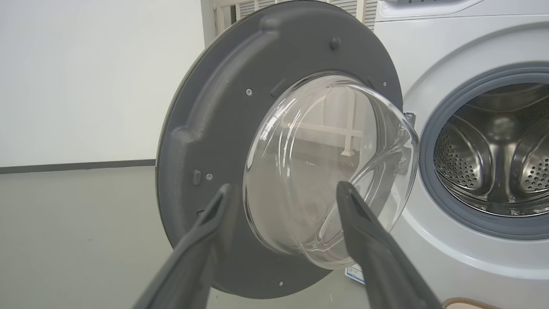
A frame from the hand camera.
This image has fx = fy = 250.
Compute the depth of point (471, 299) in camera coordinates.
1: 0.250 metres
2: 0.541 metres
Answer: 2
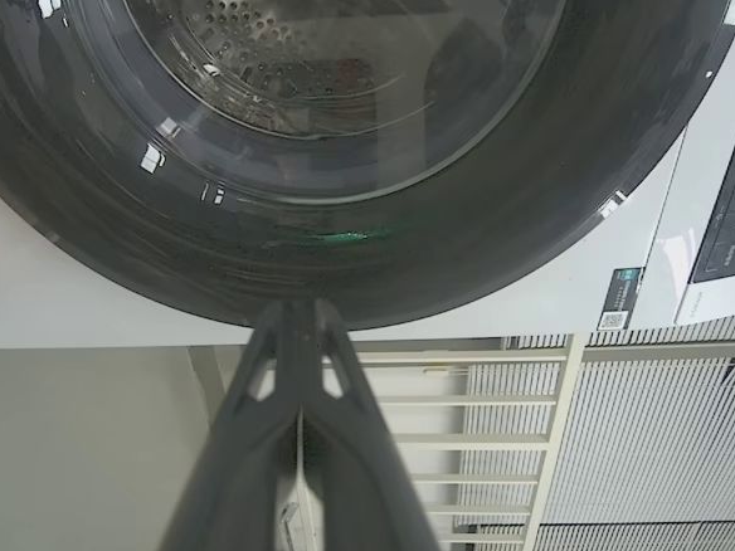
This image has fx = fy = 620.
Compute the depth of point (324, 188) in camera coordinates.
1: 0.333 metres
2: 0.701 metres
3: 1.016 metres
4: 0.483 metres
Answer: 4
